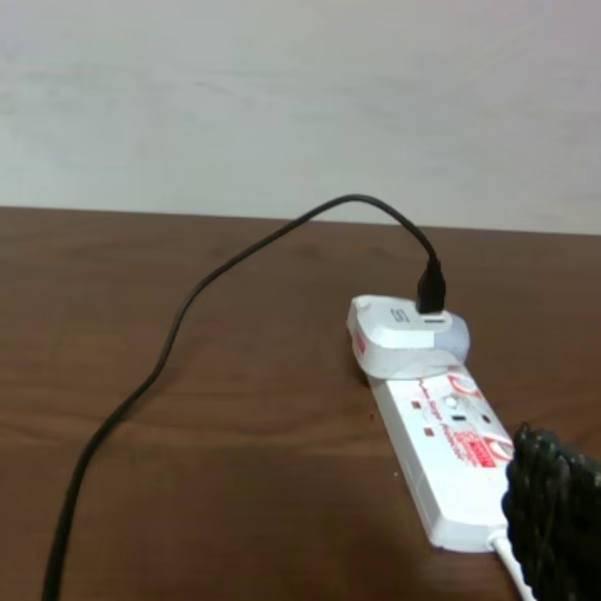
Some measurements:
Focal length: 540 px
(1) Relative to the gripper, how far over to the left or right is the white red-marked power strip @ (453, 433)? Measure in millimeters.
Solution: 124 millimeters right
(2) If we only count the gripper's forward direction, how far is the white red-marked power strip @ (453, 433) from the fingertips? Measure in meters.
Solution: 0.172 meters
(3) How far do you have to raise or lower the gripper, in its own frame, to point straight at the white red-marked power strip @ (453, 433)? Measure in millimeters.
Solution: 122 millimeters down
